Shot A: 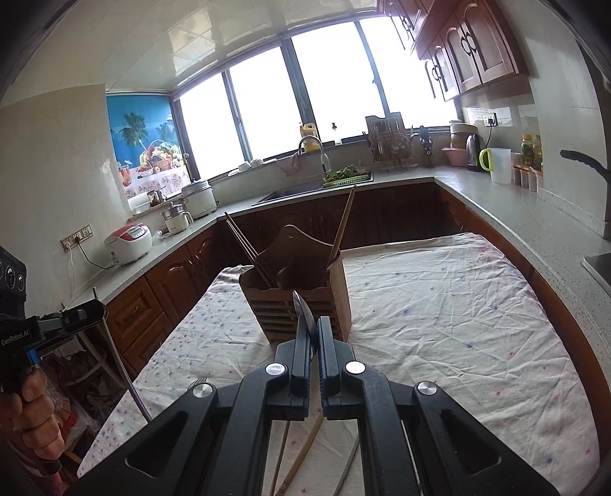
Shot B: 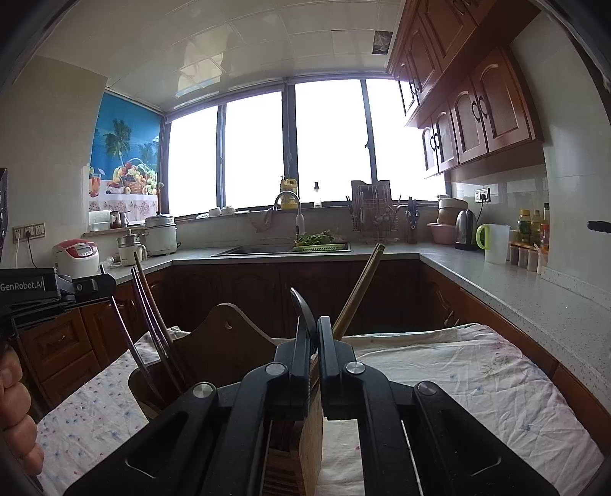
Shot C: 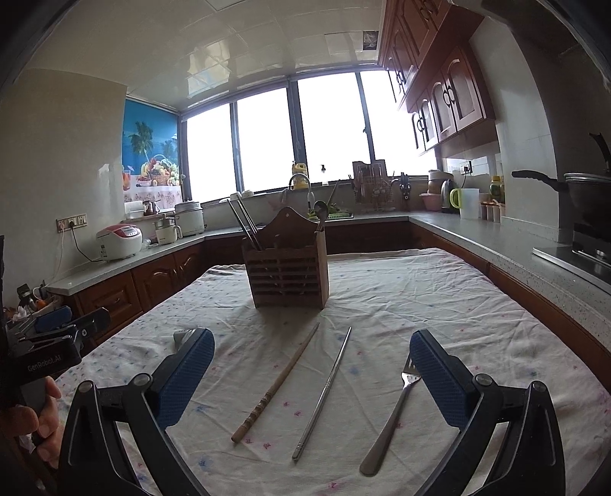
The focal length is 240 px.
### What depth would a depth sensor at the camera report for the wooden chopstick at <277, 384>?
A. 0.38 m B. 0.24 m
B

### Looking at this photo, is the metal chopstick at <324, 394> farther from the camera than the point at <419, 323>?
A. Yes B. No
B

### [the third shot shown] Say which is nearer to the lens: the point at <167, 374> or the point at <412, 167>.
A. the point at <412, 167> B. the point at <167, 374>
B

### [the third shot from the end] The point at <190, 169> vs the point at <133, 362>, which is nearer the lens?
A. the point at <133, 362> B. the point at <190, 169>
A

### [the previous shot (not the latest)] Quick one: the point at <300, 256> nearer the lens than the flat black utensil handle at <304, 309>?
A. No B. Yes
A

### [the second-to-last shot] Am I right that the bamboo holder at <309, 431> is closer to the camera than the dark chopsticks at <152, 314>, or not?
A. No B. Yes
B

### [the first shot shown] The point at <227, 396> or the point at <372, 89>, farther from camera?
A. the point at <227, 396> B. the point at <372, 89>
B

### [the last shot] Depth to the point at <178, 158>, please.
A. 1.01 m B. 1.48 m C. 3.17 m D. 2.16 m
D

